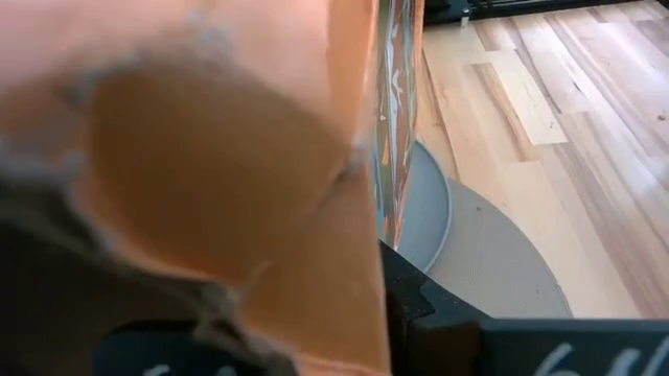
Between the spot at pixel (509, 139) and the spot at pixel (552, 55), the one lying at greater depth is the spot at pixel (552, 55).
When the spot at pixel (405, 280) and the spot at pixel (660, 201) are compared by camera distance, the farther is the spot at pixel (660, 201).
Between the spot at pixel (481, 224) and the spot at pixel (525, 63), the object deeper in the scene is the spot at pixel (525, 63).
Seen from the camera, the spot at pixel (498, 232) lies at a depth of 335 mm.
